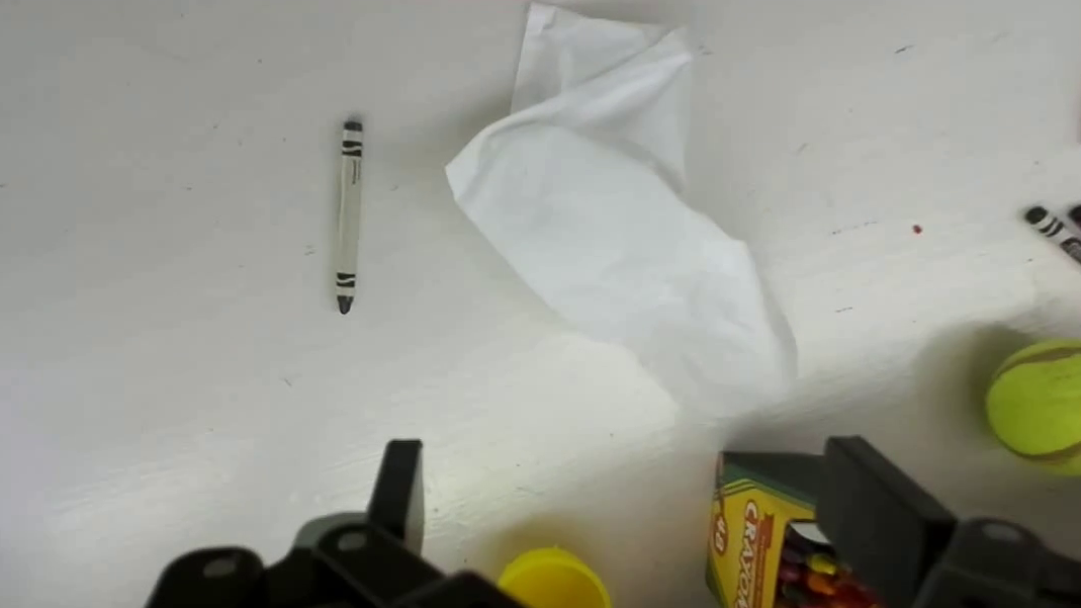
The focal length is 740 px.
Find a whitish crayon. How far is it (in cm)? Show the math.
Location: (348, 213)
Edges: (342, 314), (354, 116)
Apparent size = sqrt((354 - 342)**2 + (314 - 116)**2) = 198 px
Actual size ~ 9.3 cm
Distance = focal length * actual size / apparent size = 740 * 9.3 / 198 = 34.8 cm
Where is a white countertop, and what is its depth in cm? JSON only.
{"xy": [136, 422], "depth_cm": 37.7}
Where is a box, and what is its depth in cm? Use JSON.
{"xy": [742, 552], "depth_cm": 34.1}
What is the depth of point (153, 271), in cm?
36.1
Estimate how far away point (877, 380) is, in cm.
37.5
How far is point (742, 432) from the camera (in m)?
0.38
